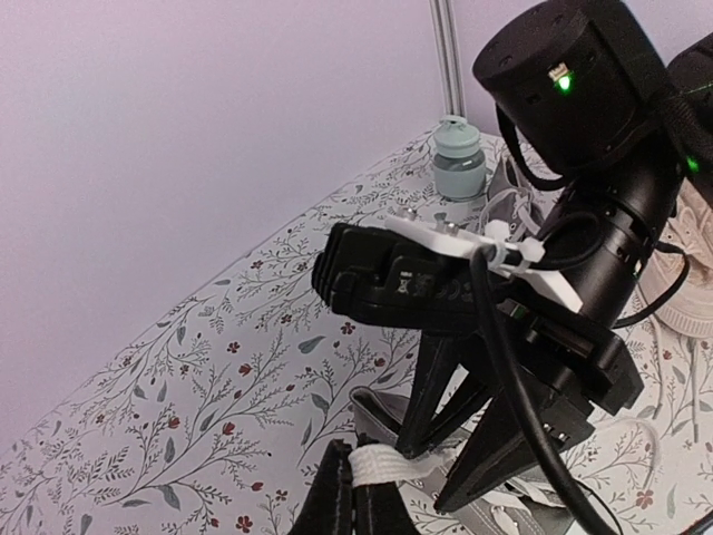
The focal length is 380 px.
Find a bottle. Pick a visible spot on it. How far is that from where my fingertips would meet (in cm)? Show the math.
Where the fingertips would meet: at (354, 454), depth ≈ 9.4 cm
Bottle: at (459, 162), depth ≈ 50.8 cm
Forward = object depth − fingertip depth = 50.8 − 9.4 = 41.4 cm
Right of the fingertips ≈ 14.9 cm
Down from the fingertips ≈ -19.2 cm
Total distance = √(forward² + right² + down²) = √(41.4² + 14.9² + (-19.2)²) = 48.0 cm
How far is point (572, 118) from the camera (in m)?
0.12
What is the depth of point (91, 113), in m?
0.34
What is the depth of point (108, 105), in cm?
35.3
